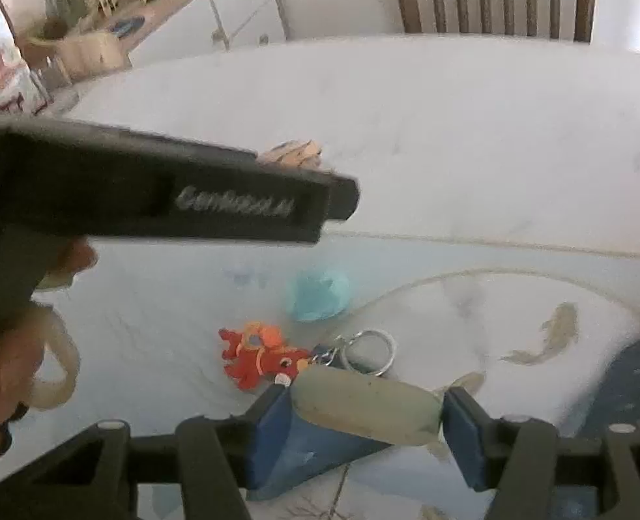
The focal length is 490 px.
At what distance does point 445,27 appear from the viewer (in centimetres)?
100.7

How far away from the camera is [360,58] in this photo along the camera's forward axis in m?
0.480

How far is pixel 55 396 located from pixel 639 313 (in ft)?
0.921

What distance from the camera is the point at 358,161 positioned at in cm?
36.4

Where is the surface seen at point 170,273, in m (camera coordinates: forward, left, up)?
(0.335, 0.107, -0.009)

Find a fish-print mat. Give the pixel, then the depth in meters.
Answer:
(511, 322), 0.246 meters

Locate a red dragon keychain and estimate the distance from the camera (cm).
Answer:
[263, 351], 25.7 cm

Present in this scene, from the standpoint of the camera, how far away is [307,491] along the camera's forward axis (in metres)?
0.213

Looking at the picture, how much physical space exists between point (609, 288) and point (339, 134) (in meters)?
0.244

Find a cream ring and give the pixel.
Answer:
(55,367)

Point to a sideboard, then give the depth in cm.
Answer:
(185,2), 79.1 cm

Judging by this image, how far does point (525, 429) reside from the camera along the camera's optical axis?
0.087 m

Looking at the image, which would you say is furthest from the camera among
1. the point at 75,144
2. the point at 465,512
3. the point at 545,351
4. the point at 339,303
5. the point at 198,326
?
the point at 198,326

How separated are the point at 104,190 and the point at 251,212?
0.038 m

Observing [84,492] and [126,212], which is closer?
[84,492]

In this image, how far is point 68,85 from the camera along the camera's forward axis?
632mm

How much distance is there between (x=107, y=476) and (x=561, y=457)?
82 millimetres

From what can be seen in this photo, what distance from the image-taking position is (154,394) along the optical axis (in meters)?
0.271

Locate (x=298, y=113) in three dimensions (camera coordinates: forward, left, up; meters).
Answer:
(0.433, 0.021, 0.135)

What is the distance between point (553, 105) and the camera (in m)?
0.360

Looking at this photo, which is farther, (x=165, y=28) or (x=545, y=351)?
(x=165, y=28)
